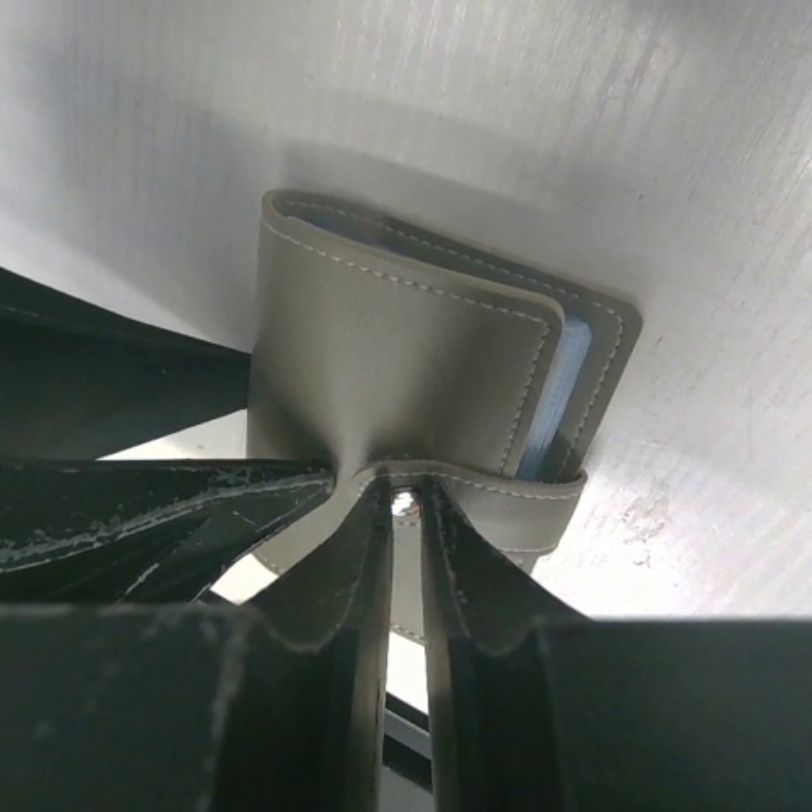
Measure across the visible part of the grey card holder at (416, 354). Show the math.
Real size ≈ 8.9 cm
Edge pixels: (252, 378), (606, 404)
Size in the image = √((606 - 252)² + (404 - 378)²) = 355 px
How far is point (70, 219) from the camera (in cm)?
18.1
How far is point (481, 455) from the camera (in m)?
0.15
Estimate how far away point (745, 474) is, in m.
0.14
